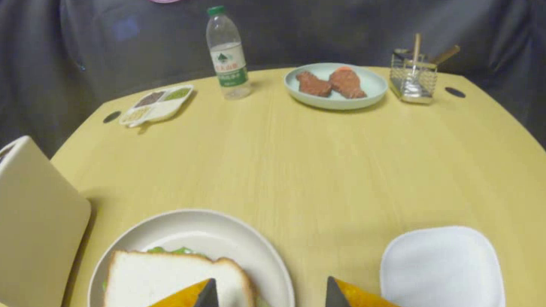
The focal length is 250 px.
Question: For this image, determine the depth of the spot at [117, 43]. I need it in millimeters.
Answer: The spot at [117, 43] sits about 661mm away.

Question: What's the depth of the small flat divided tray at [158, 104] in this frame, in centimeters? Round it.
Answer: Around 53cm.

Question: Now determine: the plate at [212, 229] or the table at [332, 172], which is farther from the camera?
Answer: the table

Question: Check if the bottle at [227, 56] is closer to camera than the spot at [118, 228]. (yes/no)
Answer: No.

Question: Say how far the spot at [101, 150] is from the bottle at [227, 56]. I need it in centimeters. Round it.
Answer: Roughly 34cm.

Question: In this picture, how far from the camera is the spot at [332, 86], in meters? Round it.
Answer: 0.48m or so.

